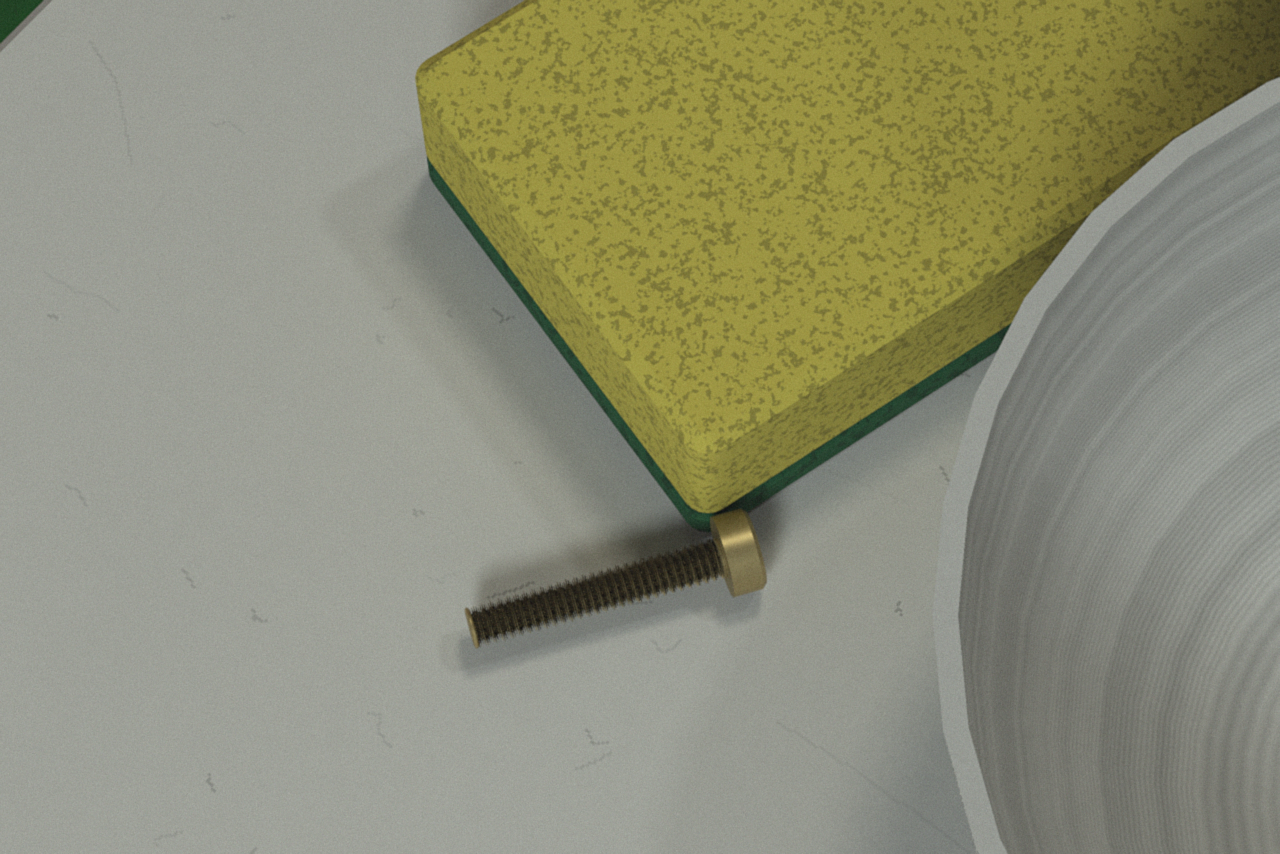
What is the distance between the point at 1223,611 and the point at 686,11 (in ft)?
0.36

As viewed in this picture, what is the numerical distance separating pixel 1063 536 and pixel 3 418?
152 millimetres

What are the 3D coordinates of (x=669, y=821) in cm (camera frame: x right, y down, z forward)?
(0.4, 5.3, 55.2)

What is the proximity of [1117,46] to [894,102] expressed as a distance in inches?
1.25

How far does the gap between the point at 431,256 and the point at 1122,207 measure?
0.389 feet

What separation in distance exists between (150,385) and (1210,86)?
153 millimetres

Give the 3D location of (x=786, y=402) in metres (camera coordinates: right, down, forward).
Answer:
(0.019, -0.003, 0.545)

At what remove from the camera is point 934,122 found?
0.56 metres

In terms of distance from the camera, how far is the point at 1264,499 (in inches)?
21.81

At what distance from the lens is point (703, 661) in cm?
56.2

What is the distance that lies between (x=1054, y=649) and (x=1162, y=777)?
0.03 m

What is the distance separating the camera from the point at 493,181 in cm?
55.9

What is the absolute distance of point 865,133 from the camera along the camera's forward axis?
22.00 inches

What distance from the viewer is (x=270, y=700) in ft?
1.84

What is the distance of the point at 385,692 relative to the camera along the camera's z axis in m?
0.56

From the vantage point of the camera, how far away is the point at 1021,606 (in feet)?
1.71

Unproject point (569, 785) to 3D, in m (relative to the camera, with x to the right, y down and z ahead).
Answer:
(-0.009, 0.048, 0.555)

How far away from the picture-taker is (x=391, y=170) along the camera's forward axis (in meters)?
0.59
